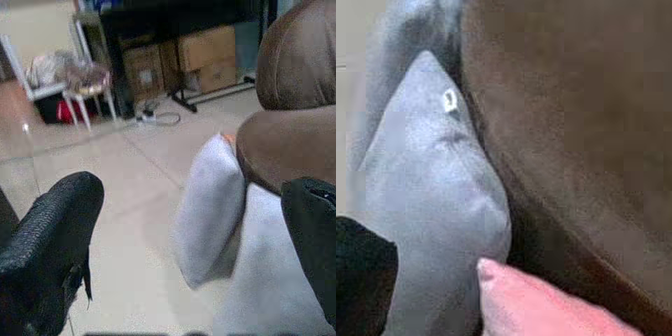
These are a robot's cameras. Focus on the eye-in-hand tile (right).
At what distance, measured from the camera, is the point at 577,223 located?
1.318 feet

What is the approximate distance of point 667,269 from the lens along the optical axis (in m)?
0.364

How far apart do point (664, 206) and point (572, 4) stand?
0.290 m

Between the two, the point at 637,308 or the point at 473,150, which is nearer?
the point at 637,308

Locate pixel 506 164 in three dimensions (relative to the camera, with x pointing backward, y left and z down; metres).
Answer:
(-0.472, -0.002, -0.003)

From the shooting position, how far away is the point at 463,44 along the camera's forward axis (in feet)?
1.976

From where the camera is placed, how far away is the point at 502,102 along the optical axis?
50.3 cm

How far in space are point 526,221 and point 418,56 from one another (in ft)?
0.968

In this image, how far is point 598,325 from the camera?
1.201 feet

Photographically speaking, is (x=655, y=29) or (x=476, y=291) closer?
(x=476, y=291)

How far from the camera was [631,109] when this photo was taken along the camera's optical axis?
453mm

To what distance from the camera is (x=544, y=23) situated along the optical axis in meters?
0.561

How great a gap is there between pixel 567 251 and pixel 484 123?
0.541 ft

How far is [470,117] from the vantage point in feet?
1.725

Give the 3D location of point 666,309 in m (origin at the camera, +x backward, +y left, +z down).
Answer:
(-0.355, -0.118, 0.103)

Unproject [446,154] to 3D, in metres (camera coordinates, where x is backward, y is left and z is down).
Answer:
(-0.457, 0.051, -0.011)

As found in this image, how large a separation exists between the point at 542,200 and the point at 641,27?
0.233 meters

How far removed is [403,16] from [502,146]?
266 mm

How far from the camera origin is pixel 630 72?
486 mm

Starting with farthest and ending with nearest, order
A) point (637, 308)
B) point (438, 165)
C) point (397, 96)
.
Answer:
point (397, 96), point (438, 165), point (637, 308)

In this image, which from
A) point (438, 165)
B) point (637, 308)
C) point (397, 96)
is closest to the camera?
point (637, 308)

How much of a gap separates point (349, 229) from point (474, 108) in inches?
17.59

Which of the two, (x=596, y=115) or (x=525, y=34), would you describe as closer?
(x=596, y=115)
